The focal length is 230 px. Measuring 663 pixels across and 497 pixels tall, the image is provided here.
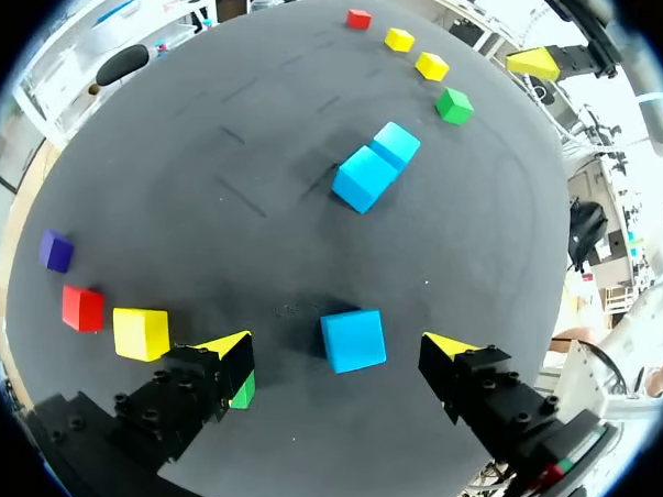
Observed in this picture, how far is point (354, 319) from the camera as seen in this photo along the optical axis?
11.8cm

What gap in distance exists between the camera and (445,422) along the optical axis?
0.446 feet

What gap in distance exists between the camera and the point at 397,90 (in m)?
0.21

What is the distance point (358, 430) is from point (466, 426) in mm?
109

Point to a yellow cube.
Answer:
(140, 331)

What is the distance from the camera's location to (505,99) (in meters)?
0.29

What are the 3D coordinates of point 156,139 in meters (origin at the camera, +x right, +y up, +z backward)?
(-0.164, 0.103, -0.153)

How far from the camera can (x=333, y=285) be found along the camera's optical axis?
0.15m

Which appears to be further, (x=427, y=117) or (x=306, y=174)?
(x=427, y=117)

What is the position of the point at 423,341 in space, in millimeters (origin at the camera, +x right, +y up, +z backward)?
(43, -44, -97)

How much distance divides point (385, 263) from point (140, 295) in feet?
0.60

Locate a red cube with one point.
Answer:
[81,309]

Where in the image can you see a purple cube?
(55, 251)

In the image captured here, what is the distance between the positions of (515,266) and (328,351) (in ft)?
0.68

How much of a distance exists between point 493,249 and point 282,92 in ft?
0.83

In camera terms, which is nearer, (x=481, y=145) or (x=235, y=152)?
(x=235, y=152)

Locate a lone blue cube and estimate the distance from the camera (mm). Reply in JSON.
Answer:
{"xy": [353, 340], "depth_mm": 115}

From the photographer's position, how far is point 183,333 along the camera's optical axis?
0.408 ft

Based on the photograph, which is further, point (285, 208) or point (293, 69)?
point (293, 69)

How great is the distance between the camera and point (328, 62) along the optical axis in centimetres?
20.9

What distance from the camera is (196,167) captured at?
0.15m
